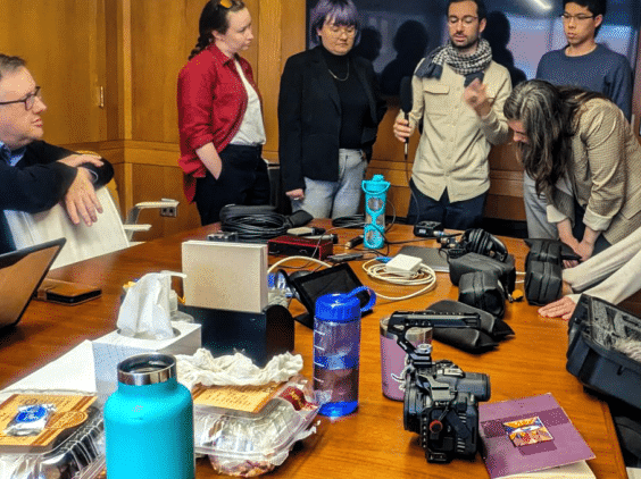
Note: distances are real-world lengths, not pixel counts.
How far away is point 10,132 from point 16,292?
28.3 inches

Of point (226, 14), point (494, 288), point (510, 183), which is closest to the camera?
point (494, 288)

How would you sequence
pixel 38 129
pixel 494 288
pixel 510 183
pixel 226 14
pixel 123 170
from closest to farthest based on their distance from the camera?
1. pixel 494 288
2. pixel 38 129
3. pixel 226 14
4. pixel 510 183
5. pixel 123 170

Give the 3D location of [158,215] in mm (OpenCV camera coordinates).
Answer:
(-1061, -178, 4485)

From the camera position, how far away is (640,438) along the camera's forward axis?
1146mm

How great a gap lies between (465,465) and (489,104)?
7.51 ft

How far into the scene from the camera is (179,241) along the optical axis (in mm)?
2211

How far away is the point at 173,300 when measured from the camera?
1193mm

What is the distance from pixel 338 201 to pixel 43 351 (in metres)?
2.08

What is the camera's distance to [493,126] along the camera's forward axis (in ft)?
9.60

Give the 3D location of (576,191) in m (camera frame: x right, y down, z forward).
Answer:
(0.99, -0.18, 2.40)

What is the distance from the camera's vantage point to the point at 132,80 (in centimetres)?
423

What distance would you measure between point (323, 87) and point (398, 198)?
1012 mm

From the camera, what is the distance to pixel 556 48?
3283 mm

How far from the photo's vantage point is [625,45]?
3.18 m

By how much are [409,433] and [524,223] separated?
2.82 m

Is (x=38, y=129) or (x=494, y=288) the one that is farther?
(x=38, y=129)

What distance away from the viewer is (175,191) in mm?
4308

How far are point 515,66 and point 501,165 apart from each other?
573 millimetres

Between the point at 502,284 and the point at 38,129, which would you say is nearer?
the point at 502,284

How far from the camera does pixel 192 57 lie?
9.99ft

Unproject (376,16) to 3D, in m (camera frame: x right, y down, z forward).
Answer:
(0.32, -1.28, 3.60)

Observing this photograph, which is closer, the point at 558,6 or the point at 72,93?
the point at 558,6
